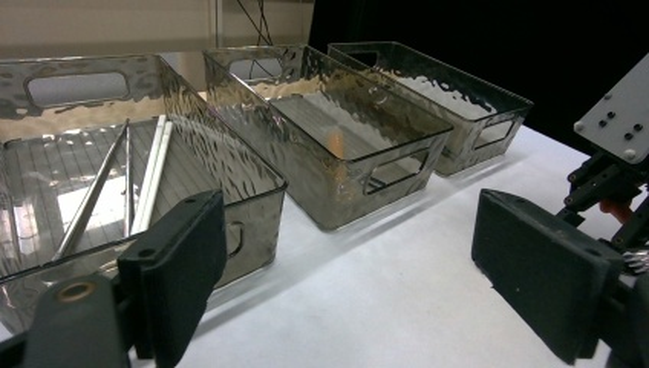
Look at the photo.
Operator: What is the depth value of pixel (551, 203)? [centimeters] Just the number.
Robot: 38.9
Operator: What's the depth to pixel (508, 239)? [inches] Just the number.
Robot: 3.3
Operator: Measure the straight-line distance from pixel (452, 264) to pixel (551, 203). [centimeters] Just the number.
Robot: 19.3
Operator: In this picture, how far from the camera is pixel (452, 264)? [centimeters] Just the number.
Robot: 28.7
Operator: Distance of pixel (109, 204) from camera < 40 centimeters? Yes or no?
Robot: Yes
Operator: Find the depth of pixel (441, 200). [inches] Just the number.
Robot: 14.2
